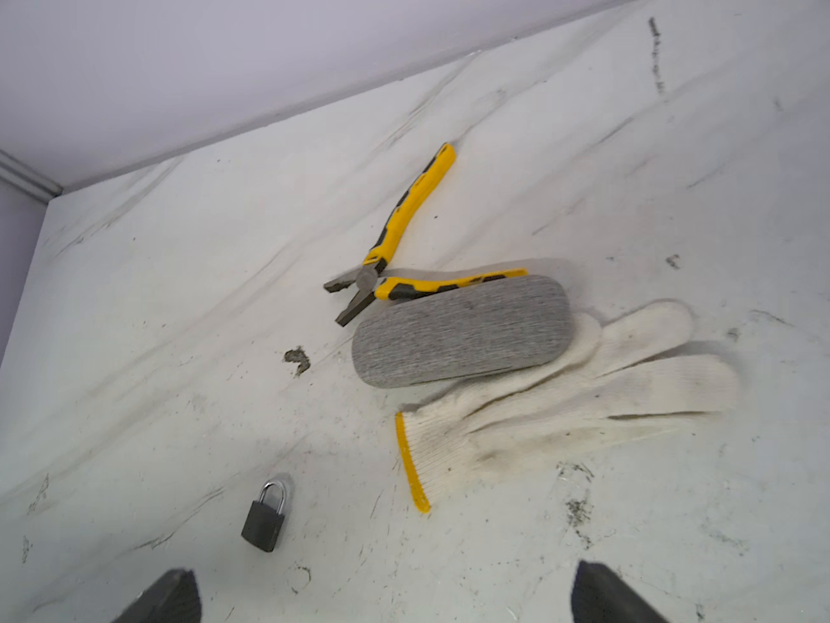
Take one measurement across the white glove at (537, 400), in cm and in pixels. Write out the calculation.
Actual size ≈ 18.8 cm
Opposite edges: (399, 445), (674, 356)
Size in the image = sqrt((674 - 399)^2 + (445 - 356)^2) = 289 px
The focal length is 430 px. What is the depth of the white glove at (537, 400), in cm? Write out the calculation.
Depth = focal length * actual size / size in the image = 430 * 18.8 / 289 = 28.0 cm
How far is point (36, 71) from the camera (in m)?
0.51
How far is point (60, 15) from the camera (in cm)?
44.3
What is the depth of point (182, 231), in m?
0.53
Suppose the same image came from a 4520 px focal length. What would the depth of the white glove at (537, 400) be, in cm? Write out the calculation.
Depth = focal length * actual size / size in the image = 4520 * 18.8 / 289 = 294.0 cm
